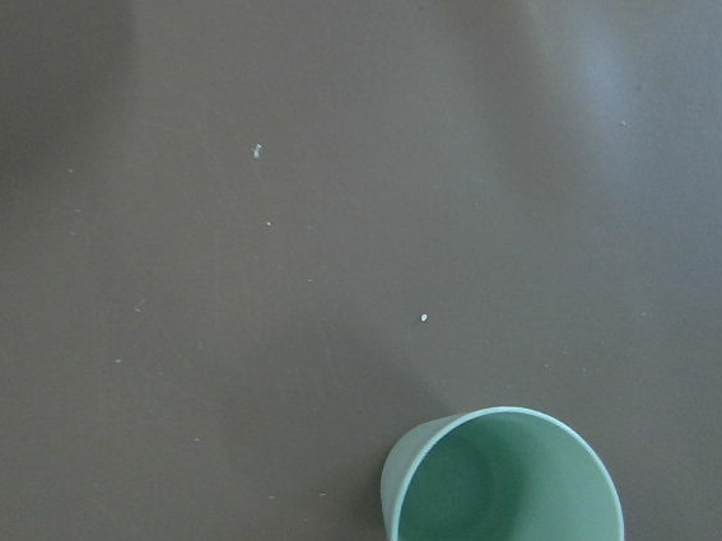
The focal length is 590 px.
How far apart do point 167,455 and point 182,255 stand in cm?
8.1

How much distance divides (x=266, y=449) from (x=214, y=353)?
4.5 centimetres

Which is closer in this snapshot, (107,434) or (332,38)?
(107,434)

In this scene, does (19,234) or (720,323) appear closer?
(19,234)

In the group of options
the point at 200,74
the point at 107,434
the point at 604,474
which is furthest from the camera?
the point at 200,74

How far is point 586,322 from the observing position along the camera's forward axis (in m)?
0.268

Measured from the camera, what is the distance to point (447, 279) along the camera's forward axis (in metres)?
0.262

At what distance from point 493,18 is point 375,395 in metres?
0.187

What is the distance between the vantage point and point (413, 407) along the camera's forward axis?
251 millimetres

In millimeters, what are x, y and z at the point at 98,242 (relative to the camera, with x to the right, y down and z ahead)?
(-109, -12, 245)

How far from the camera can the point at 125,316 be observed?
0.242 meters

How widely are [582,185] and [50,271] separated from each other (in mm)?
237

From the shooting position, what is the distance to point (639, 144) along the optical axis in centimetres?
28.6

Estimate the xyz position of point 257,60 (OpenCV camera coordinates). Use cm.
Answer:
(-4.7, -9.5, 26.7)

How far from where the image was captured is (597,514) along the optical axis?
208 mm

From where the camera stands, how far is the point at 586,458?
0.685 ft

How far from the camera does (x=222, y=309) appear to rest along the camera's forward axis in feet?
0.811

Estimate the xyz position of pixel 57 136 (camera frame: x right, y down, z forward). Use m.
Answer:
(-0.129, -0.057, 0.250)

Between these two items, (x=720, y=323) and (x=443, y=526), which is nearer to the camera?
(x=443, y=526)

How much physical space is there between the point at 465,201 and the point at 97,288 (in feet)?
0.534

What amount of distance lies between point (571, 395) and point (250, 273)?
149 millimetres

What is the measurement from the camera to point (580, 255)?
0.894 feet

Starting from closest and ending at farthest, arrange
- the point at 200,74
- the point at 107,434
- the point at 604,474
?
1. the point at 604,474
2. the point at 107,434
3. the point at 200,74
